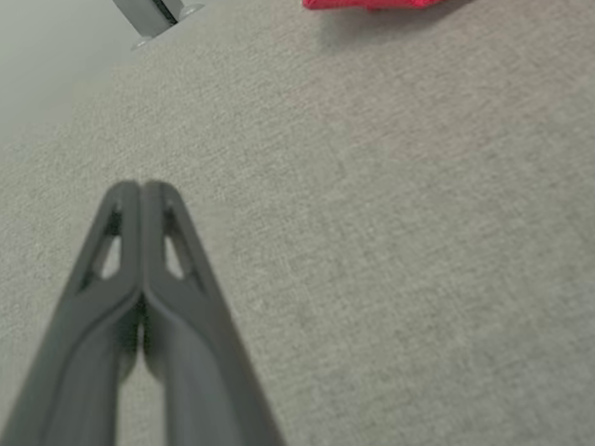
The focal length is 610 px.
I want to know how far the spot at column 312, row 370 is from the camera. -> ~20 centimetres.
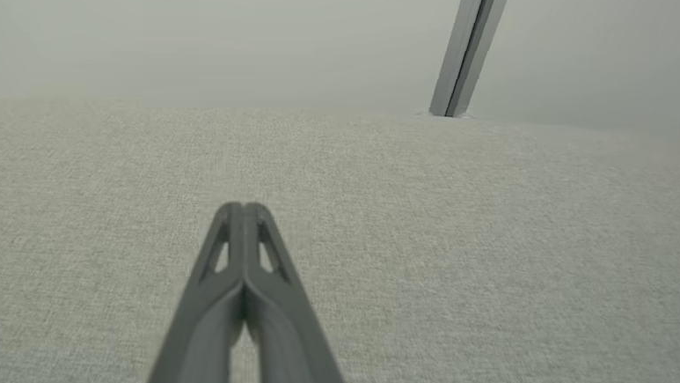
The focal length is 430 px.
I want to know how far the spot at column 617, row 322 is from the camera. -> ~25 centimetres.
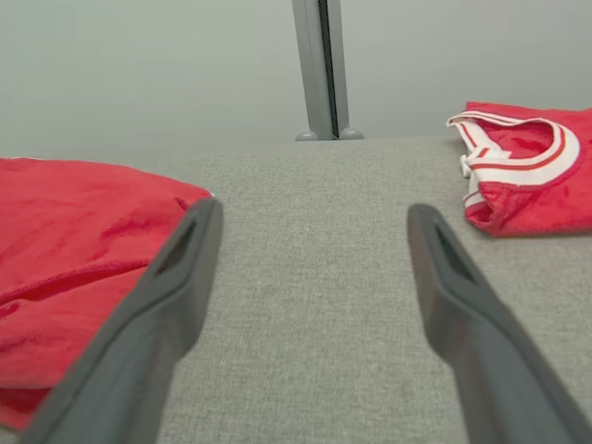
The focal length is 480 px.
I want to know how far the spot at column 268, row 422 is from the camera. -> ~21 centimetres.
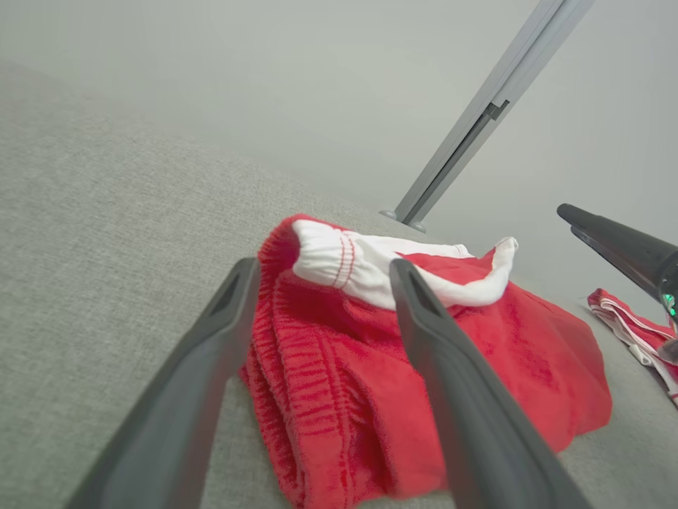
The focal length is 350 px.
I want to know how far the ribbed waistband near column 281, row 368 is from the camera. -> ~13 centimetres.
